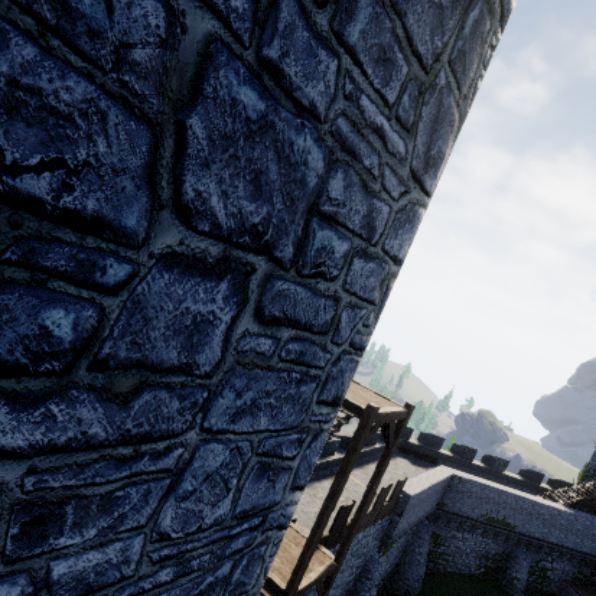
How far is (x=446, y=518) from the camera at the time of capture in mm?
29824

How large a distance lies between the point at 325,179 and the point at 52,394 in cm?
200

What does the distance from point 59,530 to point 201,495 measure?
1038 mm

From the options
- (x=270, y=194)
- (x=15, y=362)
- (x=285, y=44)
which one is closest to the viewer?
(x=15, y=362)

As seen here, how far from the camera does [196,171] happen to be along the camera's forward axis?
2269 millimetres

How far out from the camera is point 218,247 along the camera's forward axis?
2.53 metres

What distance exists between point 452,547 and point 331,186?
112 feet

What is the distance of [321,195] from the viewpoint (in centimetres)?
306

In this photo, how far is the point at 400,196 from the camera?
3882 millimetres

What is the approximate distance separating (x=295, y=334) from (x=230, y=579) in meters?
2.42

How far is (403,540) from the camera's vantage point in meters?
27.3

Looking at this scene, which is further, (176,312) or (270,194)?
(270,194)

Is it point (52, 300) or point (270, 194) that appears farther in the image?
point (270, 194)

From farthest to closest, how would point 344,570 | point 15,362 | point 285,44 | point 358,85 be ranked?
point 344,570
point 358,85
point 285,44
point 15,362

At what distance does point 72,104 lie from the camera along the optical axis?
177 cm

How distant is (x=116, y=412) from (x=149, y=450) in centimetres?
41

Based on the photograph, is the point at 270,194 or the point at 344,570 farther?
the point at 344,570

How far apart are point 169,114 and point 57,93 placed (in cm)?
46

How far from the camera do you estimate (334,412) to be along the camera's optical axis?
171 inches

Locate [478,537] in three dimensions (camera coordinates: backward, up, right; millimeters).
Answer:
(-30394, -16912, 12702)

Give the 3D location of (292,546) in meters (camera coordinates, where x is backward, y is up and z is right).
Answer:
(-14.65, -8.42, -0.20)

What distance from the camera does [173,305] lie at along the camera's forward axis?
7.91ft

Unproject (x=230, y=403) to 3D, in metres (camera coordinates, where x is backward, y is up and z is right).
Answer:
(-3.05, -0.72, -0.46)
